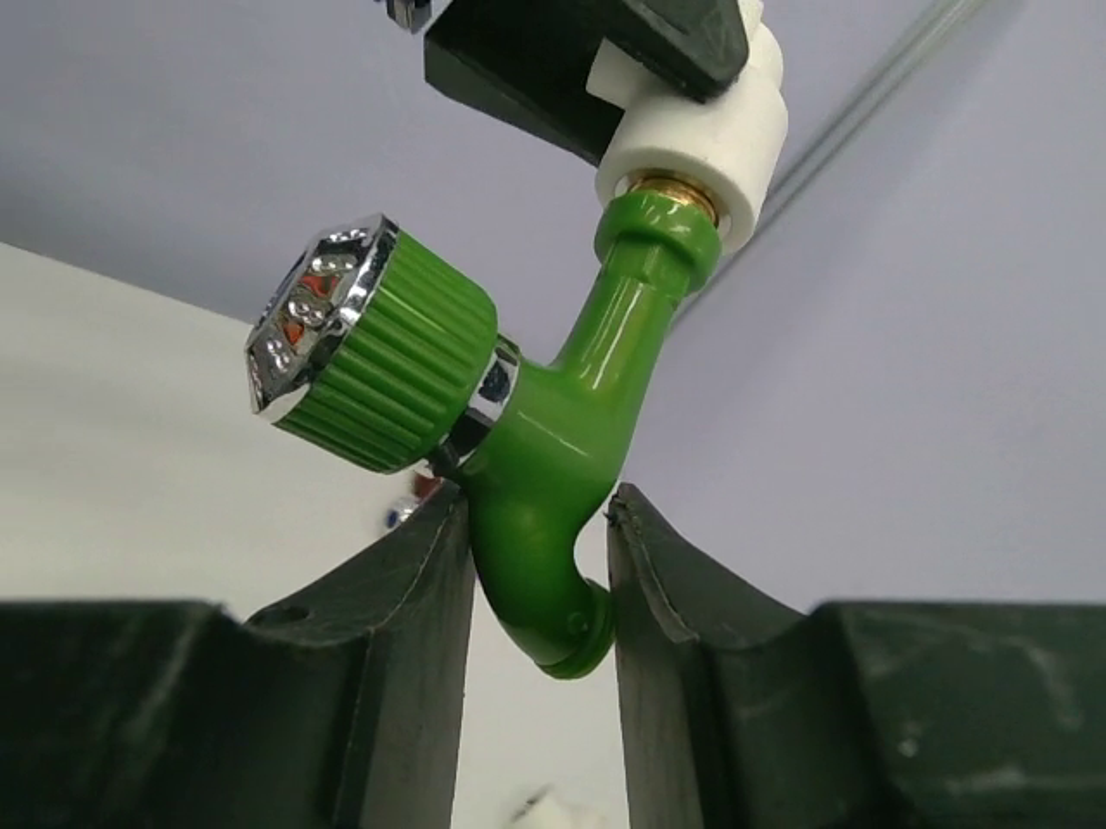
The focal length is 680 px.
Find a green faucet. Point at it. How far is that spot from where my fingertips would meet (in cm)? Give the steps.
Where the fingertips would meet: pixel (543, 495), depth ≈ 14.9 cm
Green faucet: pixel (562, 415), depth ≈ 12.3 cm
Forward = object depth - fingertip depth = 12.3 - 14.9 = -2.6 cm
Right of the fingertips ≈ 0.4 cm
Down from the fingertips ≈ -1.8 cm
Distance = √(forward² + right² + down²) = √((-2.6)² + 0.4² + (-1.8)²) = 3.2 cm
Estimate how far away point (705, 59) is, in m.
0.136
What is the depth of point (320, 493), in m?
0.517
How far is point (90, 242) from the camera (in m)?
0.578
